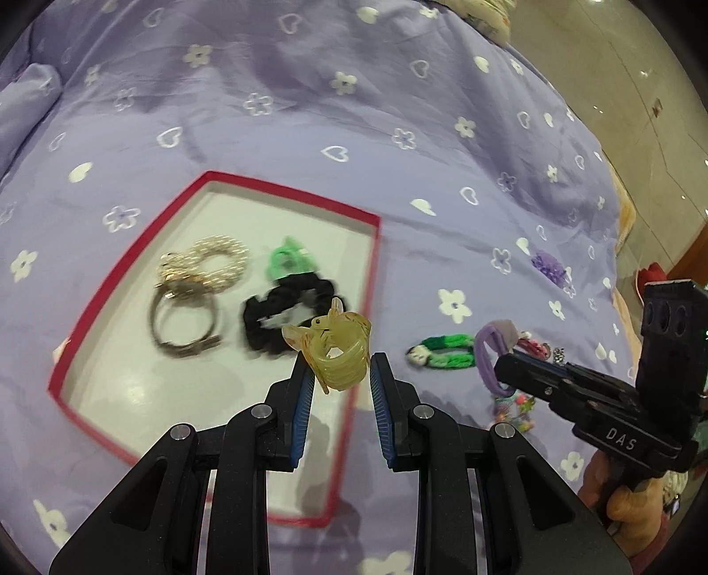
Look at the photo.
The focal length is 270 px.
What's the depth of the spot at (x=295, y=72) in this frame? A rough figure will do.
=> Approx. 31 centimetres.
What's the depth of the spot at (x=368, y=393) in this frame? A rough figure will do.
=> Approx. 19 centimetres.
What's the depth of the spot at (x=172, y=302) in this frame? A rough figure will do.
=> Approx. 19 centimetres.
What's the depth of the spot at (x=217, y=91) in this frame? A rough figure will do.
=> Approx. 29 centimetres.
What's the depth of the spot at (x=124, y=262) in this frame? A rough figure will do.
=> Approx. 18 centimetres.
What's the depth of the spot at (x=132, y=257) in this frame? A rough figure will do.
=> Approx. 19 centimetres.
